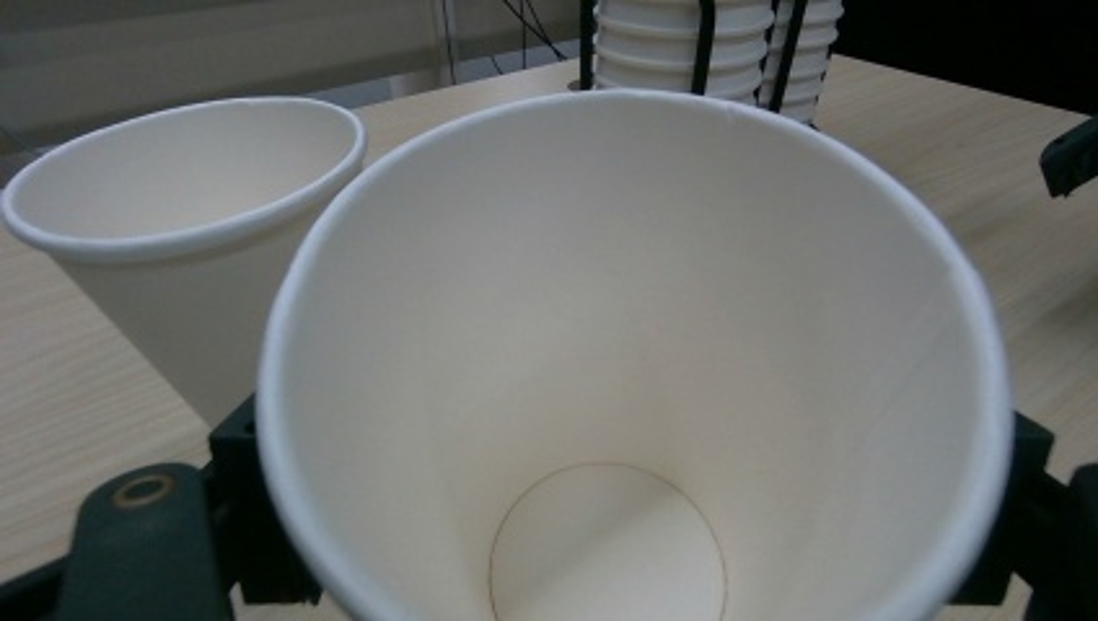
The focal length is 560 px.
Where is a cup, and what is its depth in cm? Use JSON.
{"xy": [169, 205], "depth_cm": 18.0}
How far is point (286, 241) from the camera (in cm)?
13.7
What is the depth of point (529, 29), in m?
1.66
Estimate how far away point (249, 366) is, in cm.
15.4
